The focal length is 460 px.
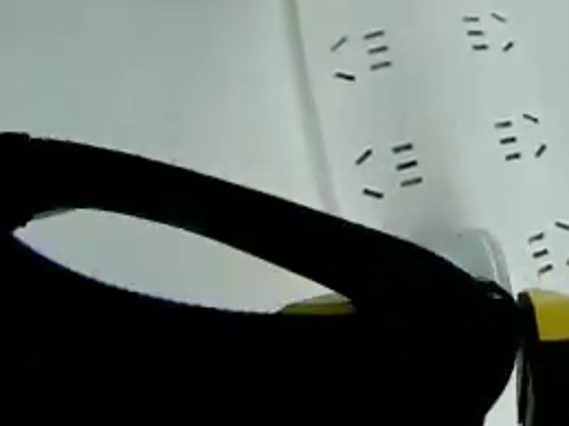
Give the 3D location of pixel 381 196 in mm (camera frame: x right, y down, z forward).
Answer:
(37, -6, 177)

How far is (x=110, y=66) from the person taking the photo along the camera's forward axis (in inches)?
8.57

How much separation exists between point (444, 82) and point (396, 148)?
0.033 meters

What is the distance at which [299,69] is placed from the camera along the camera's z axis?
0.209m

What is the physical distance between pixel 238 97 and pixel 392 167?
0.080 m

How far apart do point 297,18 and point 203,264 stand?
0.122 meters

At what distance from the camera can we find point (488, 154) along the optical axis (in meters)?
0.166

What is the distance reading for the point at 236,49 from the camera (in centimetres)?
21.2

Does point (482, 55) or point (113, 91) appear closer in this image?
point (482, 55)

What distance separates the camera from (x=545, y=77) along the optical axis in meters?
0.192

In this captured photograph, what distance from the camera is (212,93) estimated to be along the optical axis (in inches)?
8.34

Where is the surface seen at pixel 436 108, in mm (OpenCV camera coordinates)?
(58, -40, 171)

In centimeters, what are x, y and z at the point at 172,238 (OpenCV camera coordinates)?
(-5.2, 1.3, 21.1)

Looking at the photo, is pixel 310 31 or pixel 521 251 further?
pixel 310 31

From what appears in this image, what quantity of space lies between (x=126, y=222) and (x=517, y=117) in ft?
0.593

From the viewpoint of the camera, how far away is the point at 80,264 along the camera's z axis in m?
0.215

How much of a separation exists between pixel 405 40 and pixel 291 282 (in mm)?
114

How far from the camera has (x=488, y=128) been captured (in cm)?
16.7

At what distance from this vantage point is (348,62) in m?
0.181

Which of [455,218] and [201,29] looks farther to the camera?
[201,29]

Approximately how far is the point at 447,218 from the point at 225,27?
13.6 centimetres
